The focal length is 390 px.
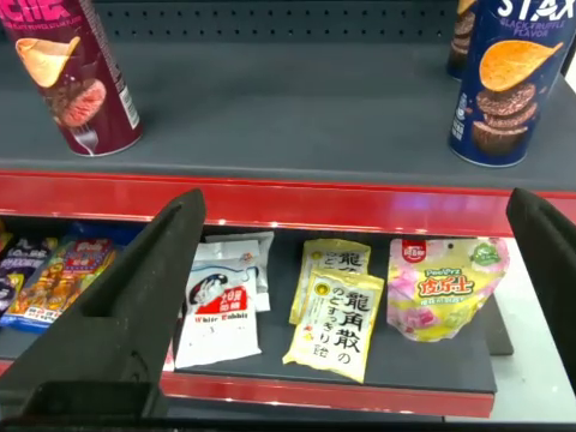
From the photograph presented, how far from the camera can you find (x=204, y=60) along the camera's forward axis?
1.724 ft

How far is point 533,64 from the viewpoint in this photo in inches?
10.15

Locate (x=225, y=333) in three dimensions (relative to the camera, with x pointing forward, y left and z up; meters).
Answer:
(0.686, 0.105, -0.199)

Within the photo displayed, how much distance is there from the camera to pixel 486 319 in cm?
123.1

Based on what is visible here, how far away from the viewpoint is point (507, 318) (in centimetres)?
127.8

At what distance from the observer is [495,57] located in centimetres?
26.5

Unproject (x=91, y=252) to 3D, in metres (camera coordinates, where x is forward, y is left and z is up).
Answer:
(0.819, 0.384, -0.072)

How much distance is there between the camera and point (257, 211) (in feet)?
1.108

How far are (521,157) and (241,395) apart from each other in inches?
22.16

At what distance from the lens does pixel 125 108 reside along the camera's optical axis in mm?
361

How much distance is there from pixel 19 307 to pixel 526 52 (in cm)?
85.5

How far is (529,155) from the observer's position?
0.324m

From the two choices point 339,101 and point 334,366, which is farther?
point 334,366

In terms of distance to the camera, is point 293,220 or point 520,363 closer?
point 293,220

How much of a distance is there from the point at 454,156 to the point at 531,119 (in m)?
0.064

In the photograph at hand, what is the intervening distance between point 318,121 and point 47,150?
25.2cm

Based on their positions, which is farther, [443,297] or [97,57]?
[443,297]

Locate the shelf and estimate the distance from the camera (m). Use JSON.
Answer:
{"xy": [300, 120], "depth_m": 0.392}
